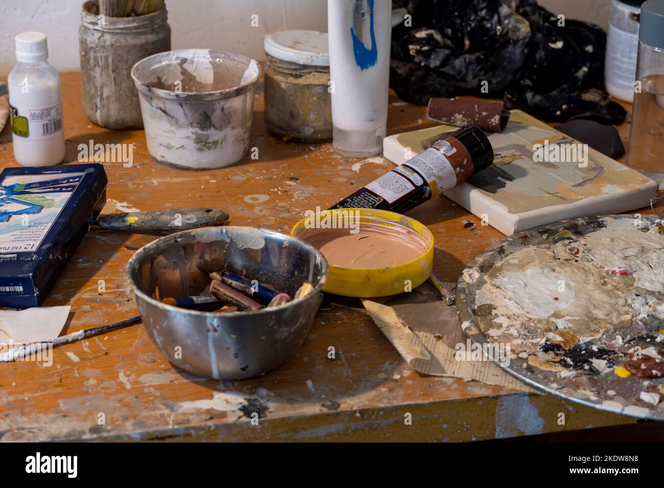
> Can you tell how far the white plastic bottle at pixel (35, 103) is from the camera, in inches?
37.6 inches.
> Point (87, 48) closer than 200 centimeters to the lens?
Yes.
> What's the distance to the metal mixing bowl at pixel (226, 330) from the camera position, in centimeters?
71.0 centimeters.
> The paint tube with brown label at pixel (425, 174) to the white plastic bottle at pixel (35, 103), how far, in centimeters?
33.0 centimeters.
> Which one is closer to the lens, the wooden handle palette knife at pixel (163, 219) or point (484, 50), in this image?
The wooden handle palette knife at pixel (163, 219).
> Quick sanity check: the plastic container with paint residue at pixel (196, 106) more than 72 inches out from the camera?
No.
